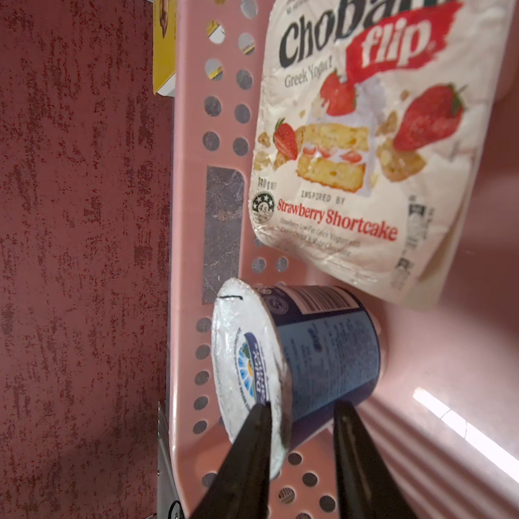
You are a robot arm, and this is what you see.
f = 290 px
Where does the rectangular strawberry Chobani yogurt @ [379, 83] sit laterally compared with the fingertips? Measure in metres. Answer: 0.024 metres to the right, approximately.
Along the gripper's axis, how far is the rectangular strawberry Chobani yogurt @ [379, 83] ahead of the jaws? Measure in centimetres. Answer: About 3.7 centimetres, forward only.
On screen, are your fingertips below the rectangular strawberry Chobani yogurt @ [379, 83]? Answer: Yes.
